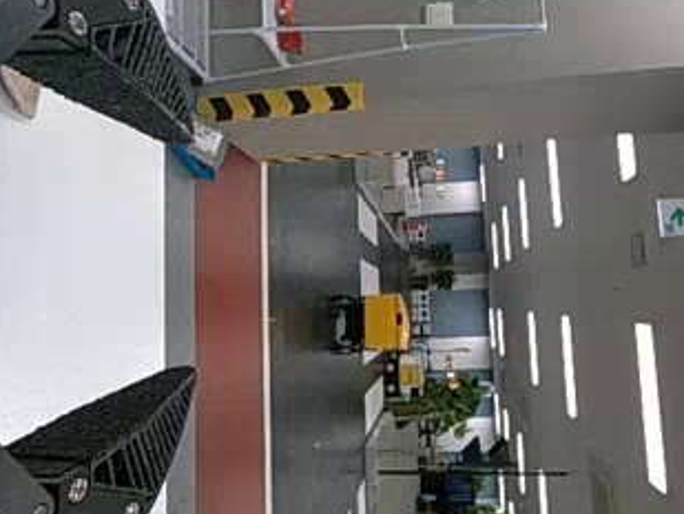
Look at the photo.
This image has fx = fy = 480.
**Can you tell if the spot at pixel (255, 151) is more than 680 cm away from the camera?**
No

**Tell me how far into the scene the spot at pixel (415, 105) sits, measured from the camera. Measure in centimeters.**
Maybe 222 cm.

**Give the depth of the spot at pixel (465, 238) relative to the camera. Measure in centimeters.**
Estimated at 1101 cm.

